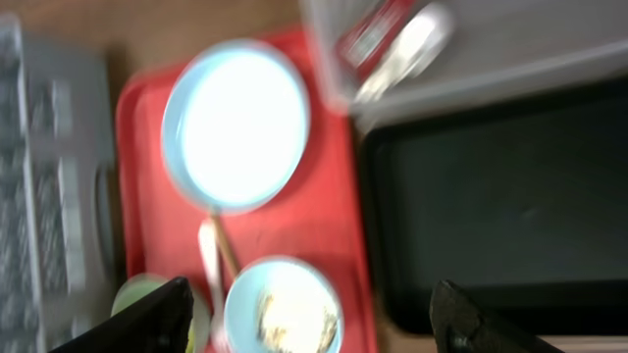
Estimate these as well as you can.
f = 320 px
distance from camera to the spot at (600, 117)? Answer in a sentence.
The camera sees the spot at (600, 117) at a depth of 26.3cm.
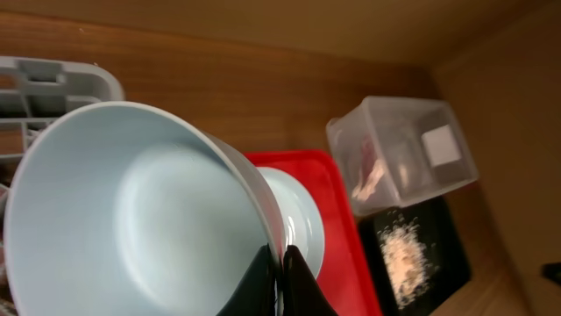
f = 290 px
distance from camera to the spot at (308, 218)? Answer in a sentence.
The camera sees the spot at (308, 218) at a depth of 43.7cm.
